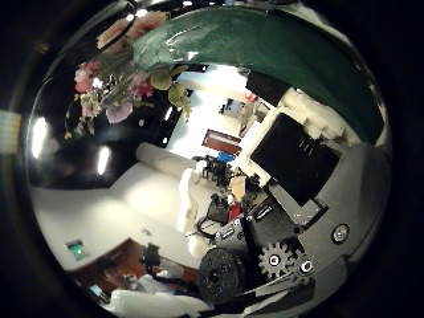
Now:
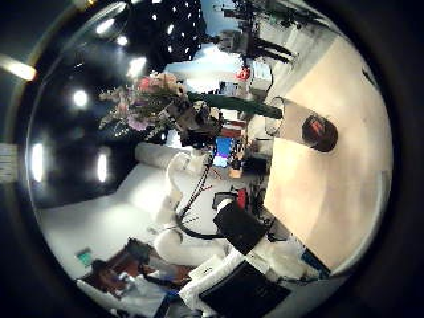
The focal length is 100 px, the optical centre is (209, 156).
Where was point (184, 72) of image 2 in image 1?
[196, 82]
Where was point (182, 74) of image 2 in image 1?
[193, 84]
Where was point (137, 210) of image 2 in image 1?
[132, 209]
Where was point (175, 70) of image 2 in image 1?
[186, 78]
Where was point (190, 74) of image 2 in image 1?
[201, 86]
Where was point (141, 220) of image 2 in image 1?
[136, 220]
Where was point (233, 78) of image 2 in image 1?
[242, 98]
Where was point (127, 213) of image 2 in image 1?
[122, 211]
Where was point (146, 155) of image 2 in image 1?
[147, 156]
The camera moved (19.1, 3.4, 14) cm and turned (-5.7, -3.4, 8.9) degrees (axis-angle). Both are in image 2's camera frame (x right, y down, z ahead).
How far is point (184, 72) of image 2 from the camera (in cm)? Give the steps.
Match in image 1: (196, 82)
Lens distortion: too large to triangulate
Depth by eye ≈ 290.5 cm
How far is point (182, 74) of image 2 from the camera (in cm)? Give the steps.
Match in image 1: (193, 84)
Lens distortion: too large to triangulate
Depth by eye ≈ 303.5 cm
